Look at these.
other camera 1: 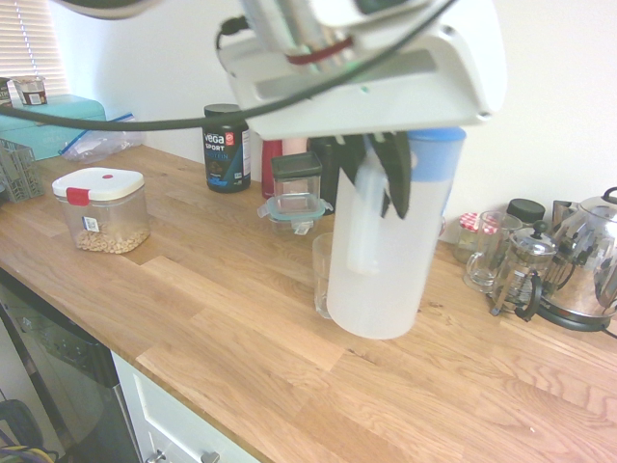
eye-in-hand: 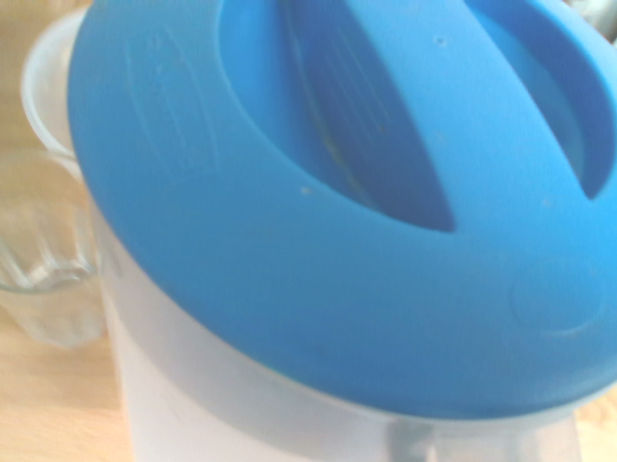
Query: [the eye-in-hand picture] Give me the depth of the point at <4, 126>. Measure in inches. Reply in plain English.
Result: The point at <4, 126> sits about 17.2 in away.
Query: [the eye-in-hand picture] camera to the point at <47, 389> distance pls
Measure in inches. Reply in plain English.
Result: Approximately 14.6 in.
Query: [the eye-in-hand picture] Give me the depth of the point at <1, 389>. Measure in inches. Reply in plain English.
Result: The camera is 14.4 in from the point at <1, 389>.
